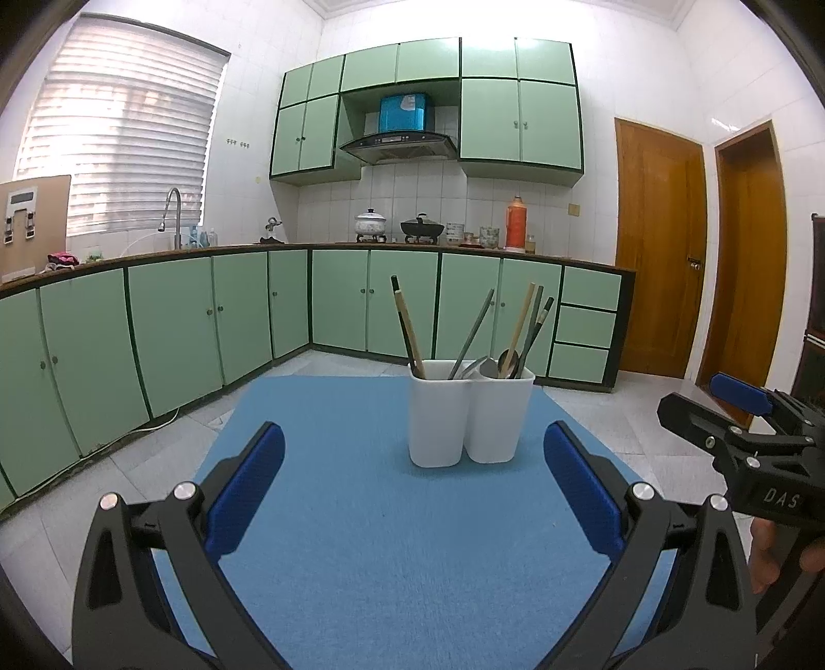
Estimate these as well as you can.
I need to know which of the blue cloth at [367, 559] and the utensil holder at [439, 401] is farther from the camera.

utensil holder

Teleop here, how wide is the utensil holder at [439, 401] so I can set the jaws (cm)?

7.0

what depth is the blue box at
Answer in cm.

191.0

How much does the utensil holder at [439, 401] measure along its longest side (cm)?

13.7

